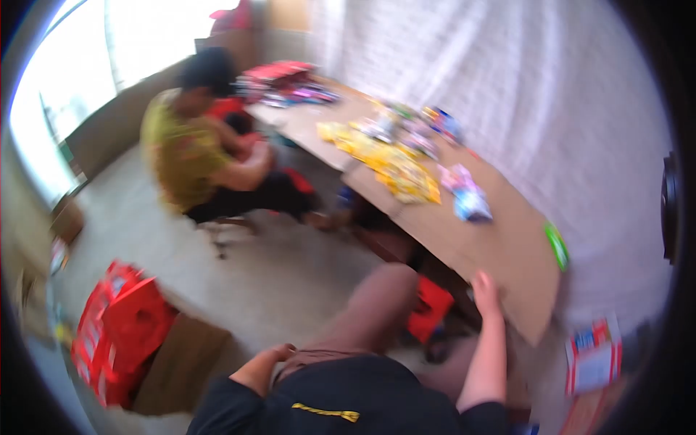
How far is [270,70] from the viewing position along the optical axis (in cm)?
121.9

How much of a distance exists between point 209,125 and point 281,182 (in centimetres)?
39.9

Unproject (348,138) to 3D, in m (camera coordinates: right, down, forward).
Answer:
(0.043, -0.299, 0.922)

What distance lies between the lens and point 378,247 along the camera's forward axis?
3.459 feet

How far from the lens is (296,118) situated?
1.034 m

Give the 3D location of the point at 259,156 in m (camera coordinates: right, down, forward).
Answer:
(-0.329, -0.219, 0.878)

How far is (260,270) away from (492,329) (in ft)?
3.275

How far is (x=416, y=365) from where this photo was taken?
28.41 inches

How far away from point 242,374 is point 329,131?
3.082 ft

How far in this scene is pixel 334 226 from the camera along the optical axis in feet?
3.625

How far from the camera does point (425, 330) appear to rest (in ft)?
2.519

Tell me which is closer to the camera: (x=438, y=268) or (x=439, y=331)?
(x=439, y=331)

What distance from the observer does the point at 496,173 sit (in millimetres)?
880

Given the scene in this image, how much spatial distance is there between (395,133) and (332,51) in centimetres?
80.3

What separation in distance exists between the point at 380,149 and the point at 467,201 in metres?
0.406

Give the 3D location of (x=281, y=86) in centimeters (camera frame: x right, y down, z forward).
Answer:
(-34.1, -73.3, 116.0)

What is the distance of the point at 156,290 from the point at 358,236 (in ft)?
2.986

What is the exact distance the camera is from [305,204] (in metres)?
1.001

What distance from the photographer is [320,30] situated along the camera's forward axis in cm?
113.8
